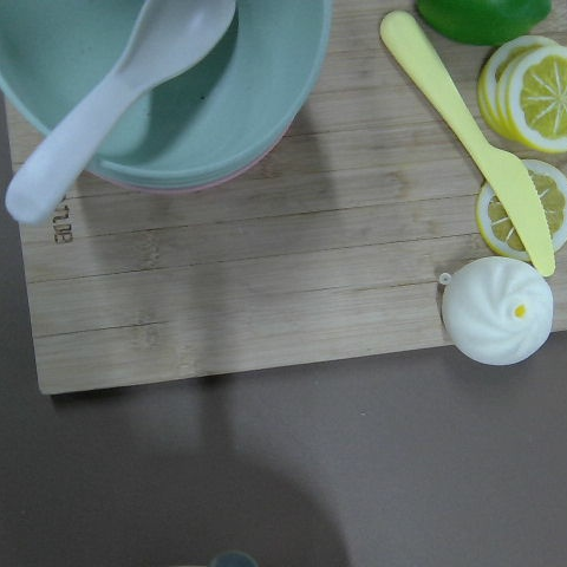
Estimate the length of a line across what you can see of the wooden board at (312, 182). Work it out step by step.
Physical span ≈ 24.1 cm
Opposite edges: (59, 214), (472, 162)
Span in the image = √((472 − 59)² + (214 − 162)²) = 416 px
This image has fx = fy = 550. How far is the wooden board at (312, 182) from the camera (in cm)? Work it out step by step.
Distance from the camera = focal length × physical span ÷ span in the image = 550 × 24.1 ÷ 416 = 31.9 cm
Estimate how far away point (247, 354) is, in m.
0.317
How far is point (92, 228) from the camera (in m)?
0.311
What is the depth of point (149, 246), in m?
0.313
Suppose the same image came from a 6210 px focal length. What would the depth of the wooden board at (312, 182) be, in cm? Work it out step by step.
Distance from the camera = focal length × physical span ÷ span in the image = 6210 × 24.1 ÷ 416 = 359.8 cm
